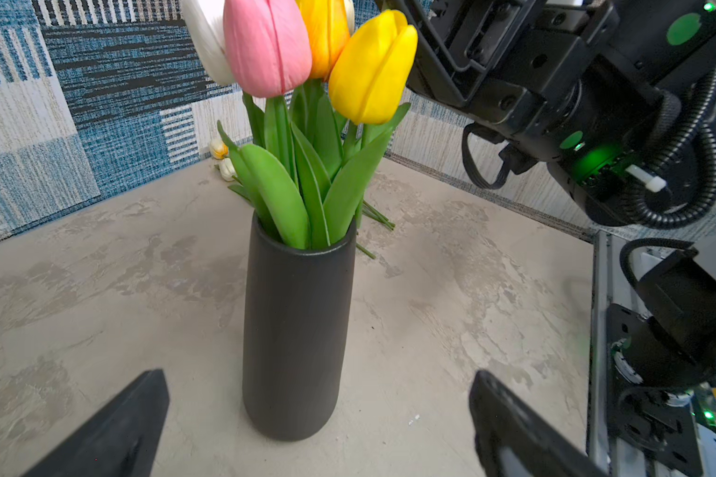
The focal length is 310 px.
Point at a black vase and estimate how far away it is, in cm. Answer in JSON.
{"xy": [296, 326], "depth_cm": 20.9}
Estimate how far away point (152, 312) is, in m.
0.388
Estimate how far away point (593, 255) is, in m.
0.558
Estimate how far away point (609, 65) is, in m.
0.198
